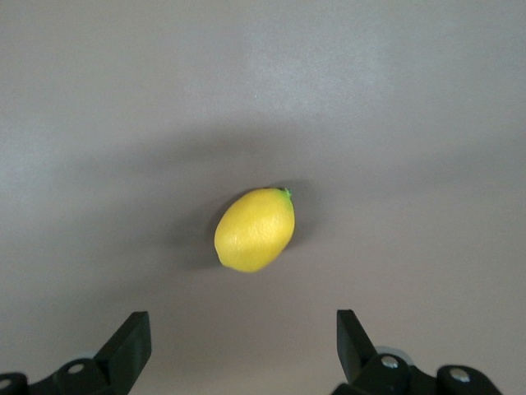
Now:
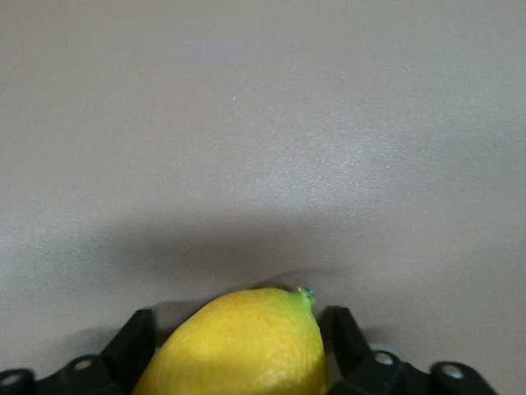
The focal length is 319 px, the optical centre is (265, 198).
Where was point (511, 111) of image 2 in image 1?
[394, 105]
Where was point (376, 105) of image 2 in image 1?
[328, 100]
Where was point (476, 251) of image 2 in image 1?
[368, 173]
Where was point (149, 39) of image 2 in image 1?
[213, 60]
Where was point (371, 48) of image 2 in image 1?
[328, 69]
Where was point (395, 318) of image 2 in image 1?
[328, 201]
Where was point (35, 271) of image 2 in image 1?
[162, 178]
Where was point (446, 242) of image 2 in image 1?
[355, 168]
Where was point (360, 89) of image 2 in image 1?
[321, 91]
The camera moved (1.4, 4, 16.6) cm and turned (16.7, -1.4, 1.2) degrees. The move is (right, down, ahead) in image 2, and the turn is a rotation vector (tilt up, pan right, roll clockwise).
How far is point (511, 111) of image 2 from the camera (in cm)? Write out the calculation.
In image 1: (394, 105)
Lens distortion: small
With the camera's turn undone = (394, 105) rotated by (-16.7, 1.4, -1.2) degrees = (397, 197)
Parallax in x = 397 - 511 = -114 px
Pixels from centre = 397 - 265 = 132 px
Depth = (focal length * move right - pixels from centre * move ahead) / parallax = (319 * 1.4 - 132 * 16.6) / (-114) = (446.6 - 2191.2) / (-114) = -1744.6 / (-114) = 15.3 cm
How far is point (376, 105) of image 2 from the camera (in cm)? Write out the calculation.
In image 1: (328, 100)
Lens distortion: small
With the camera's turn undone = (328, 100) rotated by (-16.7, 1.4, -1.2) degrees = (332, 194)
Parallax in y = 194 - 105 = 89 px
Pixels from centre = 194 - 198 = -4 px
Depth = (focal length * move down - pixels from centre * move ahead) / parallax = (319 * 4 - (-4) * 16.6) / 89 = (1276 - (-66.4)) / 89 = 1342.4 / 89 = 15.1 cm
